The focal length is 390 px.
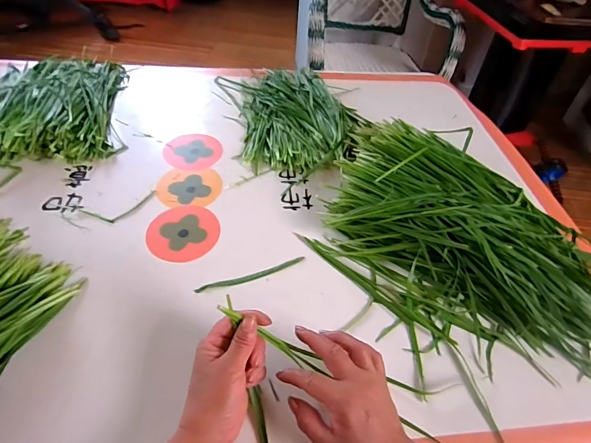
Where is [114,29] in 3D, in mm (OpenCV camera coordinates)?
(-1130, -1204, 2484)

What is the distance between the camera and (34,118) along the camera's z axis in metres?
0.614

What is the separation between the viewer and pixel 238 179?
2.015ft

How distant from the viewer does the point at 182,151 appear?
25.89 inches

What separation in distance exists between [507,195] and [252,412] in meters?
0.442

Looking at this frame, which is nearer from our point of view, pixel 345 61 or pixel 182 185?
pixel 182 185

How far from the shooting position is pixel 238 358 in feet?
1.158

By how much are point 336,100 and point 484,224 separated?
1.323 ft

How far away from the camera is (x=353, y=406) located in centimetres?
33.4

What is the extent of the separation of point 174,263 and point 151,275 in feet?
0.104

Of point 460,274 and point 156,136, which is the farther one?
point 156,136

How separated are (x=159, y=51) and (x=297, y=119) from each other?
6.479 feet

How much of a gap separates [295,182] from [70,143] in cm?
35.0

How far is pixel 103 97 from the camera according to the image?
28.26 inches

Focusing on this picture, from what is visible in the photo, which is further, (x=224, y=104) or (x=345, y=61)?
(x=345, y=61)

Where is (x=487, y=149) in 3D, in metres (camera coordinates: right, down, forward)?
(0.364, -0.136, 0.724)

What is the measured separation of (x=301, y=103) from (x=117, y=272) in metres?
0.452

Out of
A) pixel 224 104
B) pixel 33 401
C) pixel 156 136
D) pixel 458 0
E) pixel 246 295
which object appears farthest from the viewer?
pixel 458 0

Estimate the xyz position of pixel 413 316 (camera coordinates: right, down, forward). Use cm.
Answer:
(14.3, 11.5, 46.3)

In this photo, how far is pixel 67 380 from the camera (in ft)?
1.297

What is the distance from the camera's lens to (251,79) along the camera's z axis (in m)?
0.843

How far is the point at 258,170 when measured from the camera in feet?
2.072

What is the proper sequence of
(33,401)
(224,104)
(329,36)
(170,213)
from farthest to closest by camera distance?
1. (329,36)
2. (224,104)
3. (170,213)
4. (33,401)
